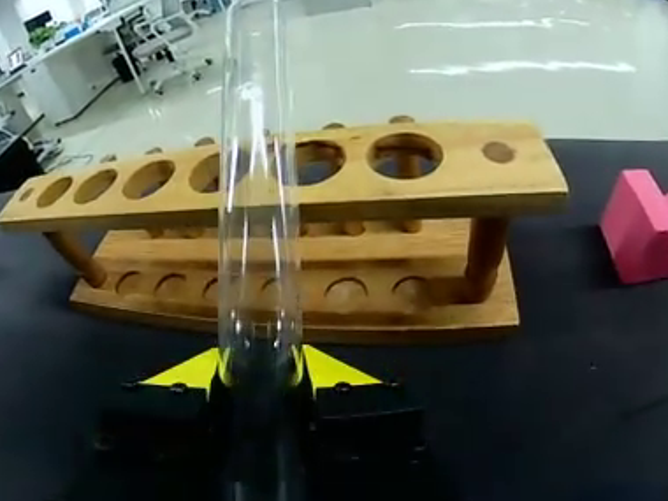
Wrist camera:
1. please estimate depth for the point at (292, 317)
9.3 cm or so.
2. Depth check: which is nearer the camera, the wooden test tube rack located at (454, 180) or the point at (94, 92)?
It looks like the wooden test tube rack located at (454, 180) is nearer.
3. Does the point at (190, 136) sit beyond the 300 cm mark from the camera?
No
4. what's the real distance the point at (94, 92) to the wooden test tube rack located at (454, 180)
I'd say 410.5 cm.
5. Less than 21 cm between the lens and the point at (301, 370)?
Yes
